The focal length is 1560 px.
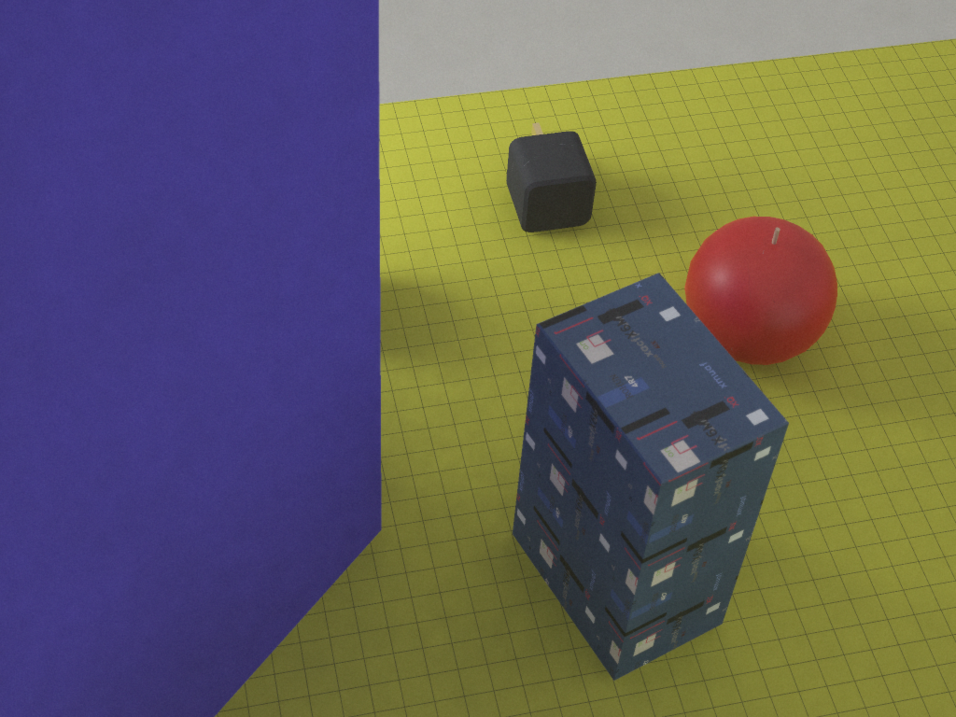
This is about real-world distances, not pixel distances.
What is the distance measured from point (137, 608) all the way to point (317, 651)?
15.8 centimetres

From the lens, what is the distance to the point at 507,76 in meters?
2.347

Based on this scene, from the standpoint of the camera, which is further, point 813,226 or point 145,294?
point 813,226

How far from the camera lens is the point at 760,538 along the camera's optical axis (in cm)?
78.7

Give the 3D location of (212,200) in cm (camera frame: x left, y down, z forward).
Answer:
(8.5, -5.1, 49.9)

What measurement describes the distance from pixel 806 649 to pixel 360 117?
0.358m

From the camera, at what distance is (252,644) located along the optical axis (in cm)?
70.9

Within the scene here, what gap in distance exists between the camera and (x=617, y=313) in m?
0.661

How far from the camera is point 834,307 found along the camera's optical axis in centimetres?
82.9

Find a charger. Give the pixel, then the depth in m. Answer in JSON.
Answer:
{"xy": [550, 180], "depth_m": 0.885}

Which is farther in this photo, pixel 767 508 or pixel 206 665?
pixel 767 508

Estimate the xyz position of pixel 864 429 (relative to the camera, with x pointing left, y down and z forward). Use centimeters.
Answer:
(-20.7, 3.8, 83.4)

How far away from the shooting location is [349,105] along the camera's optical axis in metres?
0.545

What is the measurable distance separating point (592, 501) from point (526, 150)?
29.0cm

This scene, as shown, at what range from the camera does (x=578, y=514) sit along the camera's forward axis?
694mm

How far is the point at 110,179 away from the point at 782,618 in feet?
1.441

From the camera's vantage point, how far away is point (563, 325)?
65.5 centimetres

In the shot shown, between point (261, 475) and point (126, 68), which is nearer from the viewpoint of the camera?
point (126, 68)
